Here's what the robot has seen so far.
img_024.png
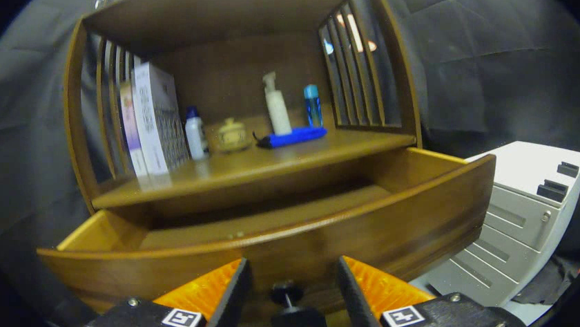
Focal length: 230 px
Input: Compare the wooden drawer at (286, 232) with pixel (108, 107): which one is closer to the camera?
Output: wooden drawer at (286, 232)
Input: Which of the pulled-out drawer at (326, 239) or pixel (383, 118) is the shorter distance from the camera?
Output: pulled-out drawer at (326, 239)
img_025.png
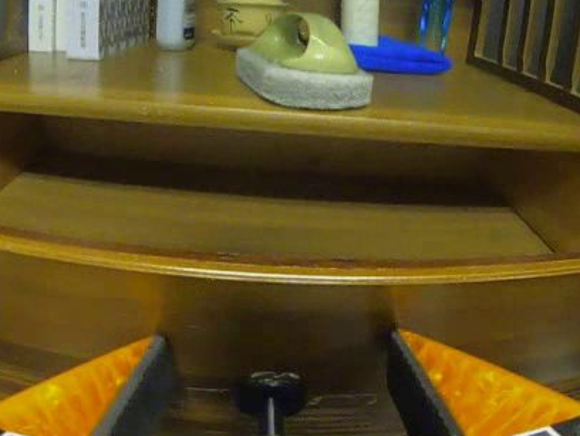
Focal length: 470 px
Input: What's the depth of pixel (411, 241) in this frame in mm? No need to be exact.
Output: 381
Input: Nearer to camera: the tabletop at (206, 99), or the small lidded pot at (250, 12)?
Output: tabletop
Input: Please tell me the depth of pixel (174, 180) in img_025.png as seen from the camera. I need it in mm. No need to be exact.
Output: 446
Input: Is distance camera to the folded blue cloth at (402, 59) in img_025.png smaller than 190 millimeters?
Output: No
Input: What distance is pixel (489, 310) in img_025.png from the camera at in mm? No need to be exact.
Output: 133
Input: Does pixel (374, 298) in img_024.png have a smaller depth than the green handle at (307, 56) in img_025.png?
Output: Yes
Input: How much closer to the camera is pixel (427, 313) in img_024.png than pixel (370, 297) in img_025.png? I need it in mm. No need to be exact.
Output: 72
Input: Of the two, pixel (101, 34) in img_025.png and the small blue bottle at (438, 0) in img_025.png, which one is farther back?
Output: small blue bottle at (438, 0) in img_025.png
